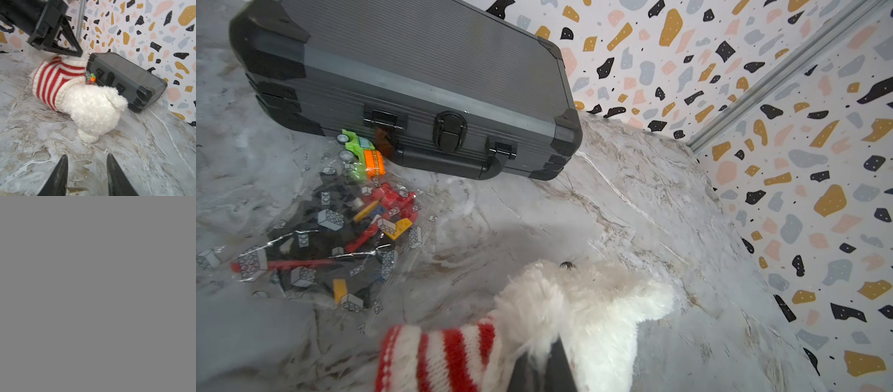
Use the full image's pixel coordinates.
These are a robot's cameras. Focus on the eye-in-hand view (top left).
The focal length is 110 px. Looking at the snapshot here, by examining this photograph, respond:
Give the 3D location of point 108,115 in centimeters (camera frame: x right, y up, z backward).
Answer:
(2.1, -3.6, -24.5)

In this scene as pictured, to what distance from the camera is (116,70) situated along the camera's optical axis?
0.452 m

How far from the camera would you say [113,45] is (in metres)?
0.672

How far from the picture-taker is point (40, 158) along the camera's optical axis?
22.7 cm

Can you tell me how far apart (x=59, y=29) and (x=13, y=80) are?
0.310 metres

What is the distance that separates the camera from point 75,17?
2.395 feet

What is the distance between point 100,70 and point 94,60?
60 millimetres

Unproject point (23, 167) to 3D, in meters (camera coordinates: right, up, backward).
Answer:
(-0.147, -0.128, -0.204)

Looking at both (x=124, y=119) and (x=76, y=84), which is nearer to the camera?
(x=76, y=84)

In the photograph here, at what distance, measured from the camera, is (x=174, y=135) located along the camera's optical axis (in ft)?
1.380

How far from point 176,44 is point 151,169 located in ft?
1.549

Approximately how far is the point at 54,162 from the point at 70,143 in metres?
0.053

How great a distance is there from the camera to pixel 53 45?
0.637ft

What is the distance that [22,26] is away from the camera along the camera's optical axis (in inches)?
6.38

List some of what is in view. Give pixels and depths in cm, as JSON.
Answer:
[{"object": "red-and-white striped sweater", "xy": [51, 79], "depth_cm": 24.5}, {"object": "teddy bear", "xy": [94, 105], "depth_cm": 24.3}]

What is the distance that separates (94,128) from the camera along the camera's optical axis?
0.255 m

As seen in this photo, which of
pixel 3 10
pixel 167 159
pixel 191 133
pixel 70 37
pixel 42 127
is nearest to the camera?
pixel 3 10
